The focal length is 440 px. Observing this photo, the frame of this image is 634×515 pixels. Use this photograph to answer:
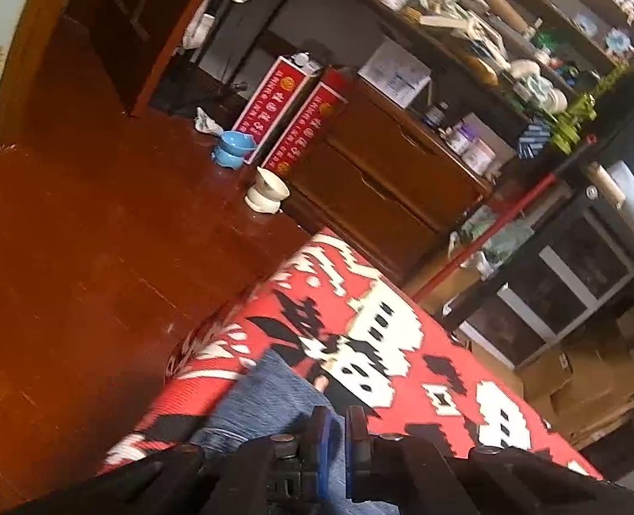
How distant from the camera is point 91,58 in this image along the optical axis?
1.492m

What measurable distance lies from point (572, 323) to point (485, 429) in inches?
56.80

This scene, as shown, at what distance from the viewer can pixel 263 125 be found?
4.857ft

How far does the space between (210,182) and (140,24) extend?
2.332 ft

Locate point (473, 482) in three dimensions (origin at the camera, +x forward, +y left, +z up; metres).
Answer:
(0.078, -0.032, -0.046)

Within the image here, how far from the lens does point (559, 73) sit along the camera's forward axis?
1.220 meters

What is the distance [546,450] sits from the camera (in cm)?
32.0

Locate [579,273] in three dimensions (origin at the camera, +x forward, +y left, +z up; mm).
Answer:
(1394, -949, -32)

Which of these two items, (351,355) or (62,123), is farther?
(62,123)

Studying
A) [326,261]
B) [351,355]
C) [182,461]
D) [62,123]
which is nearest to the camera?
[182,461]

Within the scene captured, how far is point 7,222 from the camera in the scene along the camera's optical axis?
0.767 metres

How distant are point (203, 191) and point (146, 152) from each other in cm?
22.5

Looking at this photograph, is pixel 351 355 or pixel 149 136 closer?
pixel 351 355

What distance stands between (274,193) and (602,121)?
40.57 inches

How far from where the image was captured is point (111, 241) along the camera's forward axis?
0.920m

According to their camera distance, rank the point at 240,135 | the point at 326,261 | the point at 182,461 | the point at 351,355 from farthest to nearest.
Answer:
the point at 240,135 → the point at 326,261 → the point at 351,355 → the point at 182,461

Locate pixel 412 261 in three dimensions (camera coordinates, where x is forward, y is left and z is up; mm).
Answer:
(1351, -296, -9)

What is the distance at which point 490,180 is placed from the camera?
124.7 centimetres

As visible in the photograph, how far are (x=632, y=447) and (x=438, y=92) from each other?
1.454m

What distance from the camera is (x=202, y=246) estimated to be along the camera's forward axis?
1.102 m

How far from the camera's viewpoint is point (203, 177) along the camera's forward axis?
133.6 cm

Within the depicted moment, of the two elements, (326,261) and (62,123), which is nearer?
(326,261)

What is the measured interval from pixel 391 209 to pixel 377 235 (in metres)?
0.098
